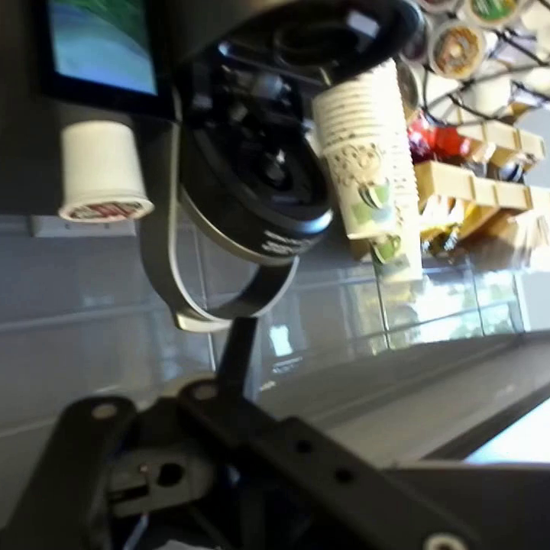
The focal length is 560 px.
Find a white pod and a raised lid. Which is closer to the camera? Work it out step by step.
White pod: pixel (104, 169), depth ≈ 29.2 cm
Raised lid: pixel (260, 176), depth ≈ 34.4 cm
Depths: 29.2 < 34.4
Answer: white pod
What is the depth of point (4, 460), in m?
0.539
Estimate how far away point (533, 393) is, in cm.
75.0
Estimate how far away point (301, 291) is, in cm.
92.4
